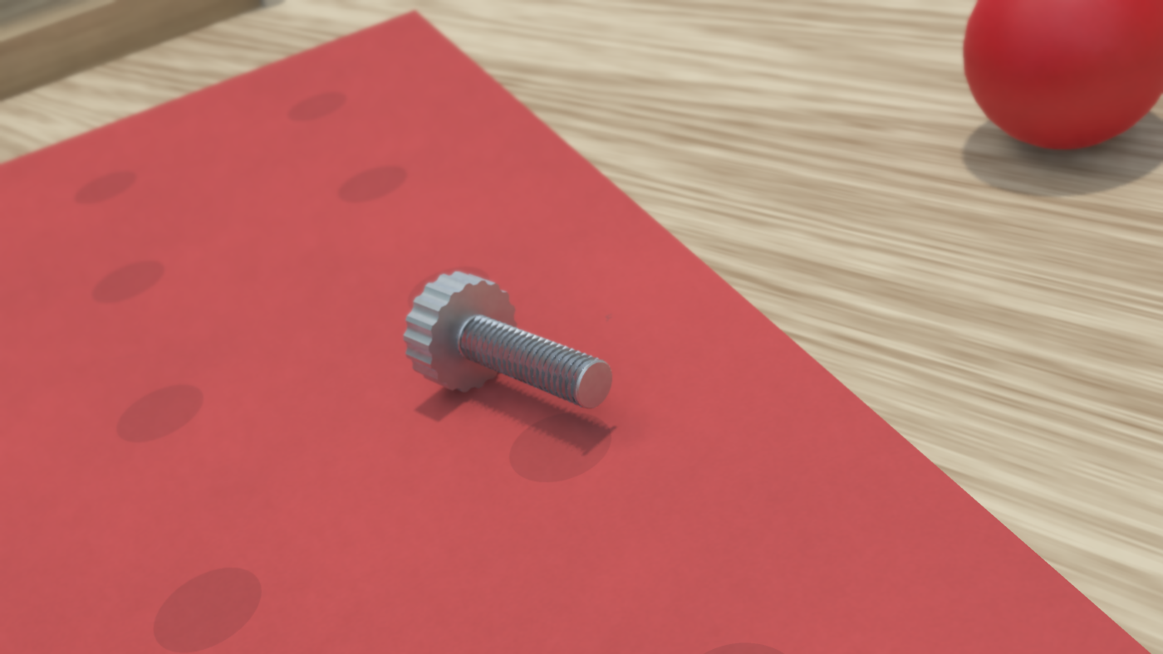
### Find the distance between the bolt at (482, 339) and the camera.
[1] 20.7 centimetres
[2] 34.3 centimetres
1

### Find the distance between point (326, 472) and the camera.
[1] 20.8 centimetres
[2] 12.8 centimetres
[3] 4.9 centimetres
[4] 7.9 centimetres
1

### Find the distance between point (974, 631) and the camera.
[1] 15.4 centimetres
[2] 7.2 centimetres
1

### Find the distance between point (965, 581) and the camera.
[1] 16.0 centimetres
[2] 30.2 centimetres
1

### Find the distance between point (1088, 85) and the camera.
[1] 45.1 centimetres
[2] 21.7 centimetres
[3] 10.4 centimetres
2

### Find the distance between point (1134, 10) and the camera.
[1] 42.0 centimetres
[2] 21.4 centimetres
2

### How far is point (88, 646) from me, looking through this camera?
[1] 5.2 centimetres
[2] 18.7 centimetres
[3] 9.9 centimetres
[4] 2.8 centimetres
2

### Please report the distance between the lens and point (963, 97).
[1] 54.5 centimetres
[2] 12.8 centimetres
[3] 26.4 centimetres
3

